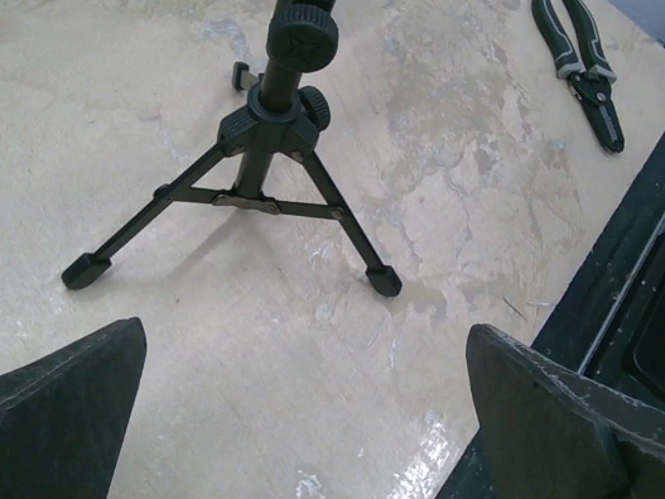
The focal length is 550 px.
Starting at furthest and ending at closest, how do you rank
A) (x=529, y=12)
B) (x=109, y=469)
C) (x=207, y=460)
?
(x=529, y=12), (x=207, y=460), (x=109, y=469)

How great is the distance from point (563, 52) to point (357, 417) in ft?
1.147

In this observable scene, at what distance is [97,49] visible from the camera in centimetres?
32.5

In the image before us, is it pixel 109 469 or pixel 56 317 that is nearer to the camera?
pixel 109 469

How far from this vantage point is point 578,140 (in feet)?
1.377

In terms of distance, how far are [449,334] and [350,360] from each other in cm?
6.4

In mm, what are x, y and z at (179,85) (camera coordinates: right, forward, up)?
(-94, 332, 101)

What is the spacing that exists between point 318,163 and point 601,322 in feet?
0.742

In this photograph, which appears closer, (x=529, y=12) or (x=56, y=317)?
(x=56, y=317)

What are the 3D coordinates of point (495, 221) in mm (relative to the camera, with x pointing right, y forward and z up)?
(108, 361, 18)

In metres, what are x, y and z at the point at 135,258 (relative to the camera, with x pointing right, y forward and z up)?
(-0.101, 0.279, -0.005)

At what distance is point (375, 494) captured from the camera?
266mm

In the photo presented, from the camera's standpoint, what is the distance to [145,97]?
32.1 cm

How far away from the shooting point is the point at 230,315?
11.08 inches

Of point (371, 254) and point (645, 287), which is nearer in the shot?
point (371, 254)

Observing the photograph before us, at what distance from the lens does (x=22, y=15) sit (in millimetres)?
320

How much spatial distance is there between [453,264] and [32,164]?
0.244 m

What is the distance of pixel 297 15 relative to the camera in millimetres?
166

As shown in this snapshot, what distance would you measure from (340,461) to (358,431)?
0.018 meters

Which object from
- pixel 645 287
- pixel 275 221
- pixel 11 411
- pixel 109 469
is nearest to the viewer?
pixel 11 411

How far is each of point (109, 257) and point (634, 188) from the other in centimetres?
37.8

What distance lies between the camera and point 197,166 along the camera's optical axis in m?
0.237

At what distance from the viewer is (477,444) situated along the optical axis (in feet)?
0.960
